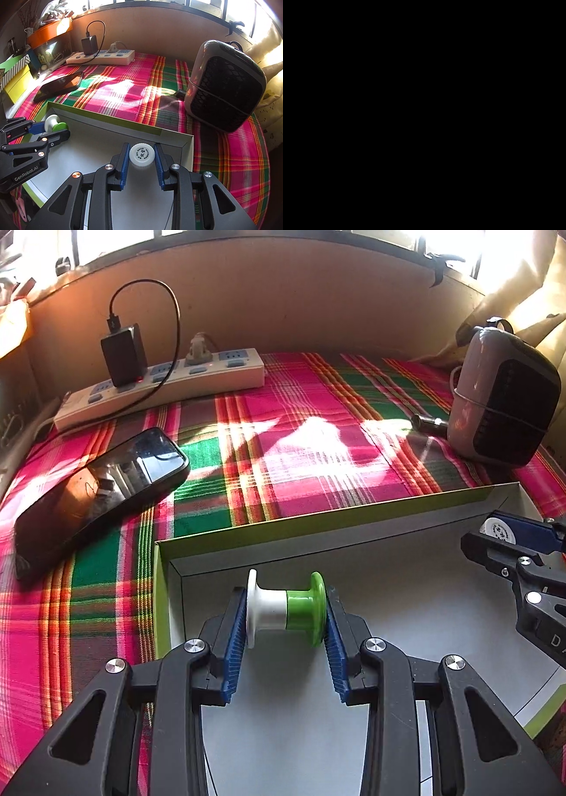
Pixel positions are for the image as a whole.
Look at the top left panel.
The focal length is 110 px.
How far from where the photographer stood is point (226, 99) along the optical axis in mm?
110

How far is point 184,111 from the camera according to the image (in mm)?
184

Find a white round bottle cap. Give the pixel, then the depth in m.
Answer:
(142, 154), 0.107 m

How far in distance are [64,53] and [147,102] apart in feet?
1.734

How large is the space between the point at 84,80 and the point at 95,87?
0.052 meters

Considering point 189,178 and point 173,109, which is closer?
point 189,178

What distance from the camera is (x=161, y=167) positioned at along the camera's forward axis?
0.262 ft

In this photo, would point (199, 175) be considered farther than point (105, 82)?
No

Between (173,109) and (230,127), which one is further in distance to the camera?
(173,109)

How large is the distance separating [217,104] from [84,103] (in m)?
0.225

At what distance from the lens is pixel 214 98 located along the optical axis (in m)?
0.122

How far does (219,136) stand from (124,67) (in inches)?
11.11

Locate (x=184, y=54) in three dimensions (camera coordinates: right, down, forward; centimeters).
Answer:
(16.2, -24.2, 33.1)

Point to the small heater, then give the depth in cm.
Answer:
(224, 91), 10.7 cm

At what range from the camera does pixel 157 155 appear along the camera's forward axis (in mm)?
96

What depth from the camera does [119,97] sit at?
199 millimetres

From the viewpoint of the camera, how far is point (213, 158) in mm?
131

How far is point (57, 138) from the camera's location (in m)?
0.111

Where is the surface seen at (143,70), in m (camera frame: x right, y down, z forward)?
(0.007, -0.126, 0.267)
